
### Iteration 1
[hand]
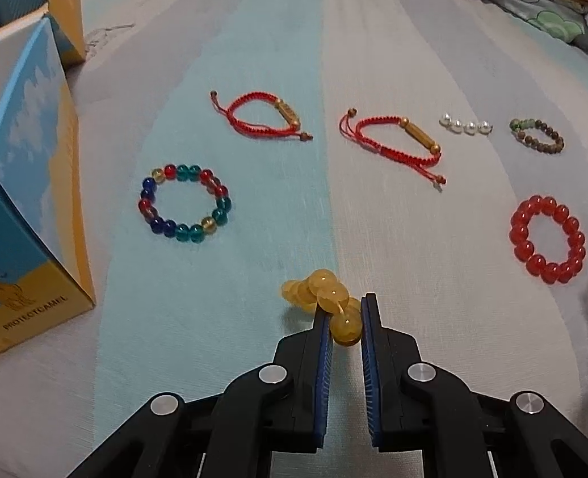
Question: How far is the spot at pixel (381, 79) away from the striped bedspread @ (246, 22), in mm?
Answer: ~254 millimetres.

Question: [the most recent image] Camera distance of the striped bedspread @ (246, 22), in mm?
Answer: ~444 millimetres.


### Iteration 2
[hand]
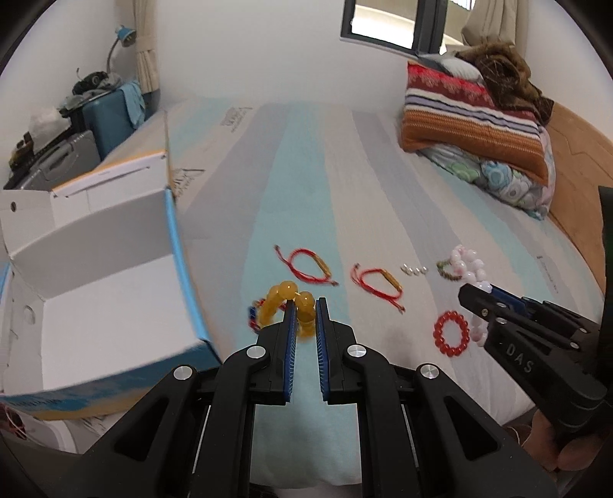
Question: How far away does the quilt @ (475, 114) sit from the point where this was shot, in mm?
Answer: ~625 millimetres.

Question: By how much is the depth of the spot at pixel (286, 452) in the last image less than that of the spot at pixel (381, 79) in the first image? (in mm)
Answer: 144 millimetres.


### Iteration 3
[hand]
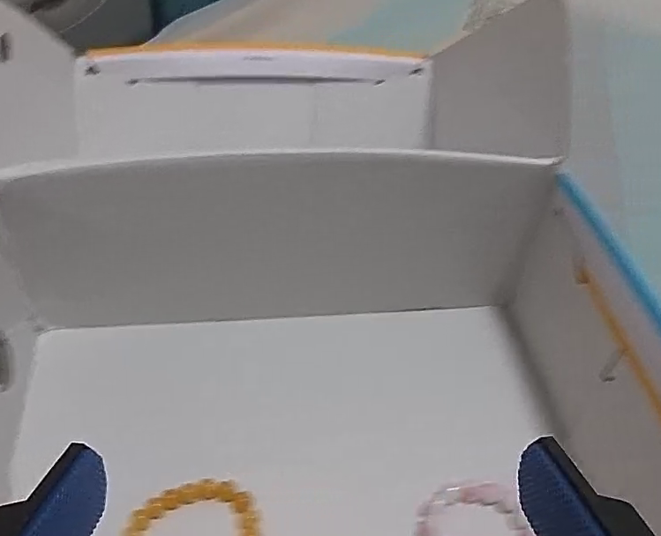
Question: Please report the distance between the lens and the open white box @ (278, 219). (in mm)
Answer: ~302 millimetres.

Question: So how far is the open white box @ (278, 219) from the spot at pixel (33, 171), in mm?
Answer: ~138 millimetres.


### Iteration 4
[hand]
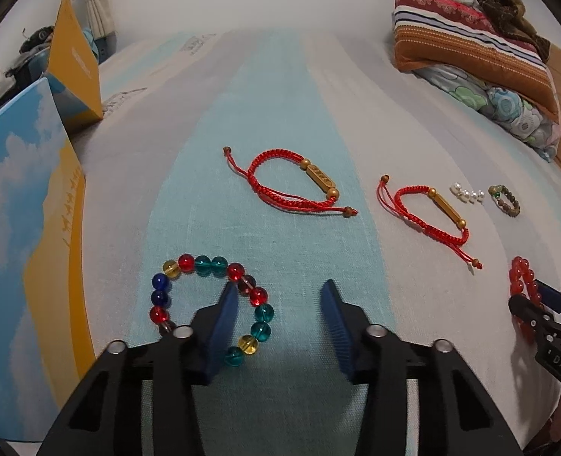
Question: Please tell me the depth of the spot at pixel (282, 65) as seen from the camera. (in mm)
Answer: ~420 millimetres.


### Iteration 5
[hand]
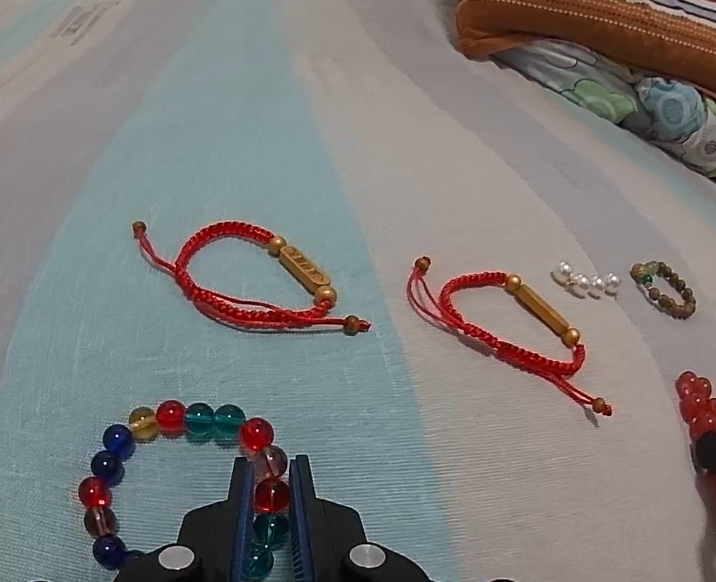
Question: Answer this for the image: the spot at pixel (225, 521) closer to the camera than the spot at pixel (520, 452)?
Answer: Yes.

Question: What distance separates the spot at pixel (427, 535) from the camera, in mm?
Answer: ~120 millimetres.

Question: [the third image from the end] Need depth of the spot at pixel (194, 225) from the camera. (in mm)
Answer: ~294 millimetres.

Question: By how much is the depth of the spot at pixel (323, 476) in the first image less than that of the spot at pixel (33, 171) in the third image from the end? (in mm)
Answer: 110 millimetres.

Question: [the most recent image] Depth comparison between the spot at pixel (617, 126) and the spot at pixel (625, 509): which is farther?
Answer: The spot at pixel (617, 126).

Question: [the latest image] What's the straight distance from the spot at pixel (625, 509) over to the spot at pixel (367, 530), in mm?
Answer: ~108 millimetres.

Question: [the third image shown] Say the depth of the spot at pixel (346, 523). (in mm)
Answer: ~255 millimetres.

